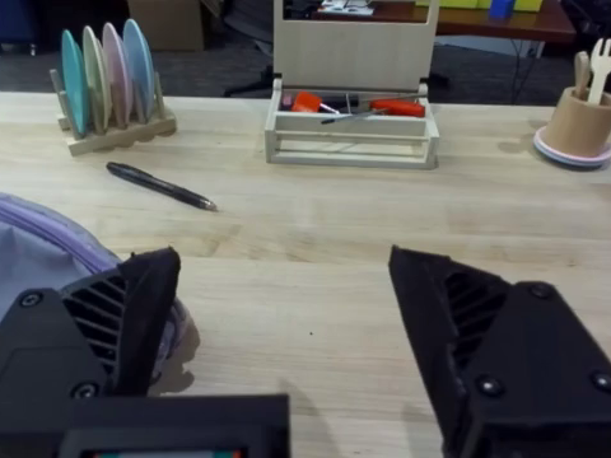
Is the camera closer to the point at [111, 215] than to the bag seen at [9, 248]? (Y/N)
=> N.
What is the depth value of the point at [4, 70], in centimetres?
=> 287.4
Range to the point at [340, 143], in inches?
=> 20.9
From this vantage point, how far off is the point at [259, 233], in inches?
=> 16.8
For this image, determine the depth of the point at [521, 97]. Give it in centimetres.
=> 257.4
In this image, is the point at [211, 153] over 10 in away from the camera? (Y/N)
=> Y.
